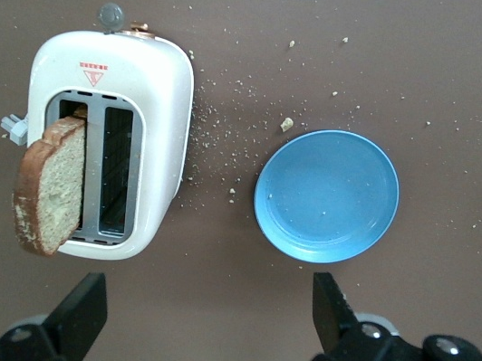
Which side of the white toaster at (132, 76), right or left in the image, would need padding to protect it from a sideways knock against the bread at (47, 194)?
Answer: Left
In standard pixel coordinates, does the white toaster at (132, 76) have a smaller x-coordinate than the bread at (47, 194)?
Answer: No
